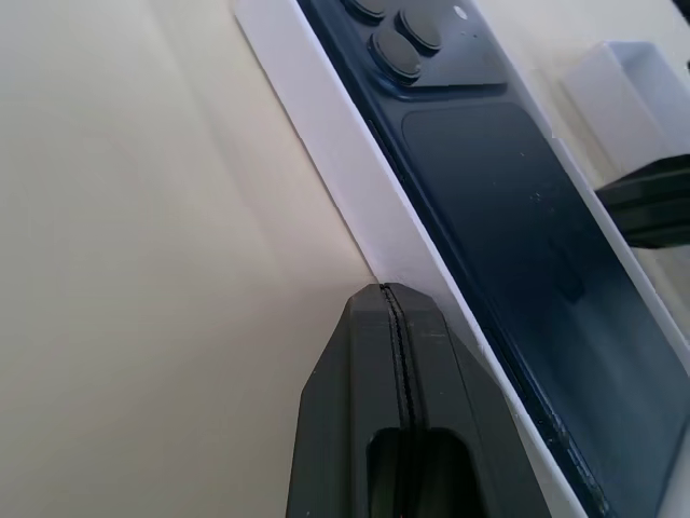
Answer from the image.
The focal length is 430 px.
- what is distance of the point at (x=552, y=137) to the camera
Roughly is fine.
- 0.14 meters
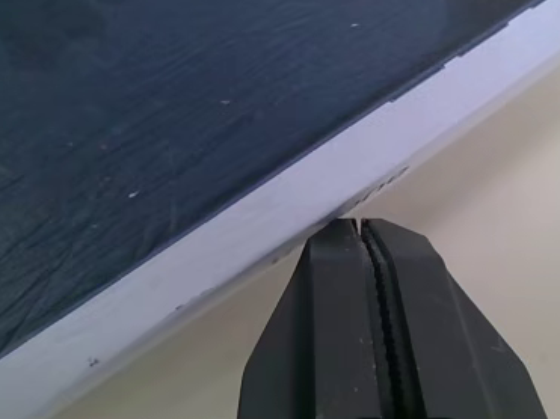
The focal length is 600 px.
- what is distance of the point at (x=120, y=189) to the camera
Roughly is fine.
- 0.09 meters
